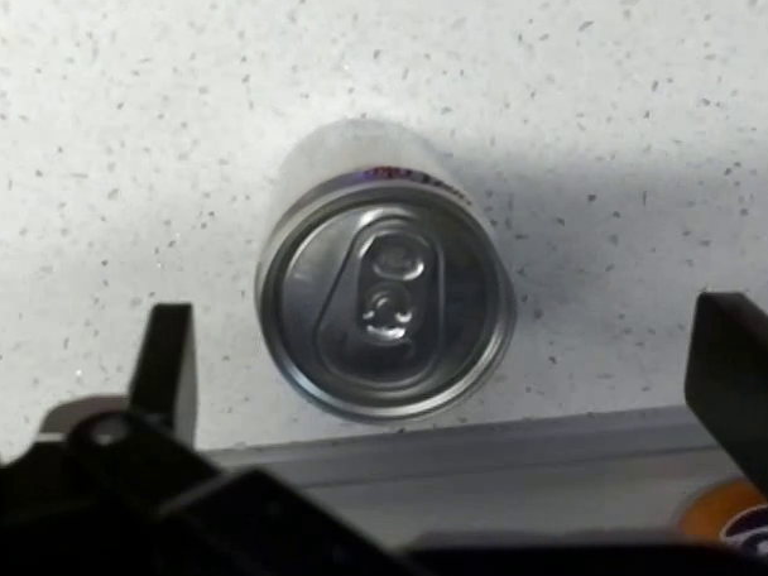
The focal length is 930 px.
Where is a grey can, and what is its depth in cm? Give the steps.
Position in the image: (382, 277)
Opposite edges: (259, 318), (486, 225)
Span in the image = √((486 - 259)² + (318 - 225)²) = 245 px
Real span ≈ 5.2 cm
Depth = focal length × real span / span in the image = 930 × 5.2 / 245 = 19.7 cm
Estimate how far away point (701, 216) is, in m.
0.29
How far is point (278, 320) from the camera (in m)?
0.20
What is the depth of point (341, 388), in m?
0.20
